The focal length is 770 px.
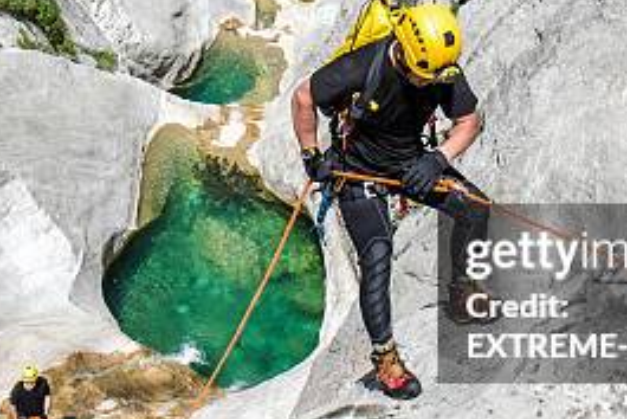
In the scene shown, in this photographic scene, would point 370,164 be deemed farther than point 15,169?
No

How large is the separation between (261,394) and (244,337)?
305cm

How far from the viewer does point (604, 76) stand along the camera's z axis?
10726 mm

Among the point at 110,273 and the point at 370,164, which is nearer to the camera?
the point at 370,164

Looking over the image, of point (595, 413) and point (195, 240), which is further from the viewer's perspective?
point (195, 240)

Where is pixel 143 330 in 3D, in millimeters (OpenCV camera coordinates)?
(-3530, 2454, 16320)

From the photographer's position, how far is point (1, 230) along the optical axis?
15257 mm

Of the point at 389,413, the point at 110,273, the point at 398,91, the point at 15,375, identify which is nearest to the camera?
the point at 398,91

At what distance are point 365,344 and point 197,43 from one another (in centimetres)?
1532

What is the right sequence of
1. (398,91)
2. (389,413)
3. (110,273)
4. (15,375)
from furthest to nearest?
(110,273) > (15,375) > (389,413) > (398,91)

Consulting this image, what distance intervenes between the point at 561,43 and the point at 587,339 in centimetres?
546

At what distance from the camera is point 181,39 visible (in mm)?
23416

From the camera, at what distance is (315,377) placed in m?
12.5

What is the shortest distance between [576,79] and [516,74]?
1.58 meters

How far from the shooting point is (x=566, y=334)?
8.41 m

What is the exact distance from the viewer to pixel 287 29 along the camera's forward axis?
2718 centimetres

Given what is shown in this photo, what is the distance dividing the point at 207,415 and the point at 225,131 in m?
8.93

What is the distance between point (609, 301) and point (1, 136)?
1209 cm

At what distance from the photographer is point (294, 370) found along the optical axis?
13872 millimetres

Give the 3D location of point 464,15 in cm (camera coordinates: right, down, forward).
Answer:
(322, -414, 1614)

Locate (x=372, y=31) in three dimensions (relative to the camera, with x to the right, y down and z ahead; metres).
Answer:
(0.60, -1.80, 7.66)

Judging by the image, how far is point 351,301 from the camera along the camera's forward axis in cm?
1524

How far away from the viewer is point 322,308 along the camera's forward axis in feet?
56.4
